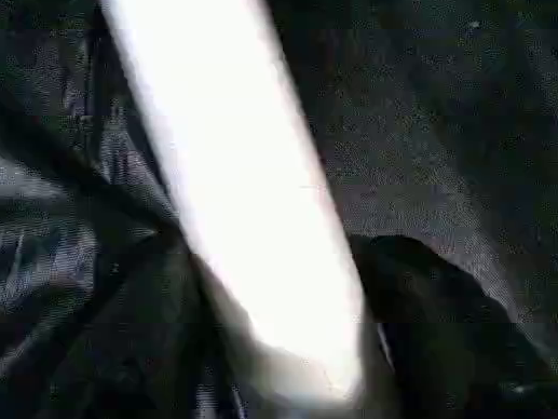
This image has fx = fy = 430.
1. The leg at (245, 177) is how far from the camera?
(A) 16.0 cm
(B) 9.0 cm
B
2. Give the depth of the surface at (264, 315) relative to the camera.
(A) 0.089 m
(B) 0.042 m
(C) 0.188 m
A
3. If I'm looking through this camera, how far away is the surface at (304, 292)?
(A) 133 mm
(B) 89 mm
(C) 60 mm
B
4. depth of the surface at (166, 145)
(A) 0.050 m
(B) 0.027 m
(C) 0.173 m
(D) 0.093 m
D
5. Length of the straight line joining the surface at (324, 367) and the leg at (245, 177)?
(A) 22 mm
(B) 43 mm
B
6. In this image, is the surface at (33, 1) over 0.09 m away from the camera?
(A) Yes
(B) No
A
